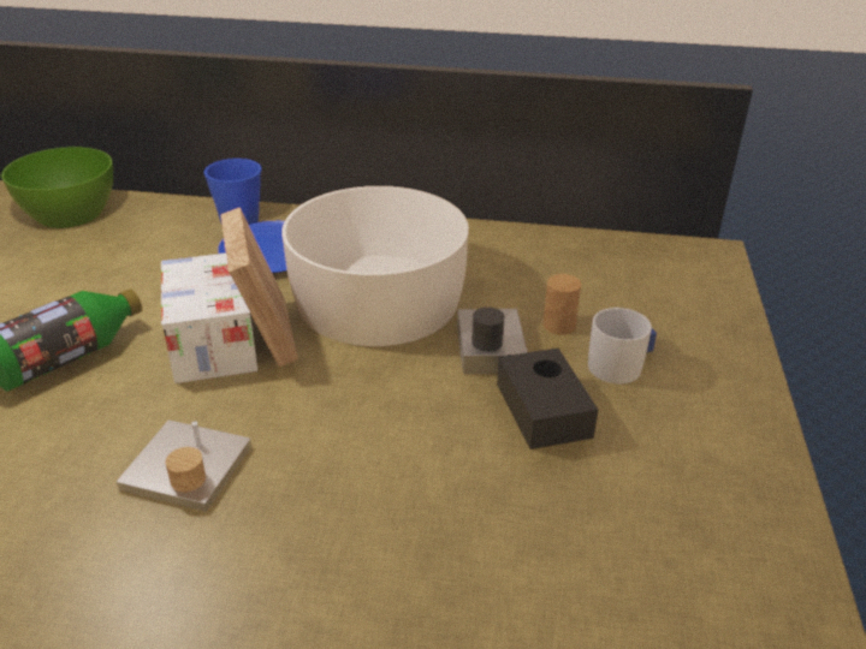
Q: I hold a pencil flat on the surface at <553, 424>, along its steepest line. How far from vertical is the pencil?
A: About 0°
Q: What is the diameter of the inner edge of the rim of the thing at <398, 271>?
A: About 0.210 m
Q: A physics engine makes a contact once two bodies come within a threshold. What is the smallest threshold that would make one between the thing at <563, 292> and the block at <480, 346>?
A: About 0.033 m
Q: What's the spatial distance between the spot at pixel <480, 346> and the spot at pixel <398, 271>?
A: About 0.221 m
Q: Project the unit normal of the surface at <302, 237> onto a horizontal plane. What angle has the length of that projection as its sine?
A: About 87°
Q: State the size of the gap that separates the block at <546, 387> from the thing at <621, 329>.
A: About 0.039 m
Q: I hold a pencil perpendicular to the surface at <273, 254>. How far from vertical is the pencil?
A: About 0°
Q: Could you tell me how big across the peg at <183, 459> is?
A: About 0.032 m
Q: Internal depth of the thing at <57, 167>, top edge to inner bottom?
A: About 0.068 m
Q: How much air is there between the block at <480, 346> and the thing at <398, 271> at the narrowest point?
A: About 0.010 m
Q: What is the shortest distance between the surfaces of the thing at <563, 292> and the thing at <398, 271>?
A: About 0.098 m
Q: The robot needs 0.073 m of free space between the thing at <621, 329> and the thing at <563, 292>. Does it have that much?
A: No
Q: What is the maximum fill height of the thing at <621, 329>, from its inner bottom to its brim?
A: About 0.051 m
